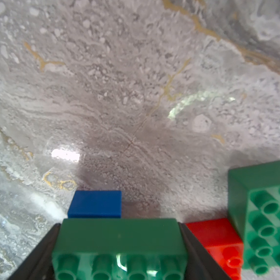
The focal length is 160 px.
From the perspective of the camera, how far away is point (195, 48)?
0.084m

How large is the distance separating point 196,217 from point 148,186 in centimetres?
4.4

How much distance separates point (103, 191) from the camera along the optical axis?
0.108m

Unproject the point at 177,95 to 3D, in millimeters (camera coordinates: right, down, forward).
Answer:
(19, -22, 91)

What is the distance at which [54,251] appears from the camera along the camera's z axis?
0.235ft

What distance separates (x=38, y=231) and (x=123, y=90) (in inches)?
4.75

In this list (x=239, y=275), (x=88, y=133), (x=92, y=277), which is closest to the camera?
(x=92, y=277)

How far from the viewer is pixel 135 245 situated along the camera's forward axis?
0.078 metres

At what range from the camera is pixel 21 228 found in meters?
0.118

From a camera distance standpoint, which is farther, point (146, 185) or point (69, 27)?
point (146, 185)

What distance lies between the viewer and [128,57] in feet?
0.267

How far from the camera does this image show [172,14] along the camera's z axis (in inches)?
3.03

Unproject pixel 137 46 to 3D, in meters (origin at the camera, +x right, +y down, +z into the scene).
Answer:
(-0.002, -0.042, 0.080)

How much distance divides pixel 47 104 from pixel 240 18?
0.333ft

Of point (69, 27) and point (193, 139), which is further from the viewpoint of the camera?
point (193, 139)

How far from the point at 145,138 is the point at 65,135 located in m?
0.048

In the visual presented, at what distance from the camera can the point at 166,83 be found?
88 mm

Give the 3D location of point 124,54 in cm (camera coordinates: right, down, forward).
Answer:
(-0.8, -3.9, 8.1)

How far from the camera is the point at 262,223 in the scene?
0.102 meters

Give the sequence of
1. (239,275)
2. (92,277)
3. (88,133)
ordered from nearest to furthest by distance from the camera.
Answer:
(92,277) → (88,133) → (239,275)

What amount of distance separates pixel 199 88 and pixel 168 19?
0.114 feet

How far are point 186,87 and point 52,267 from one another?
110 millimetres
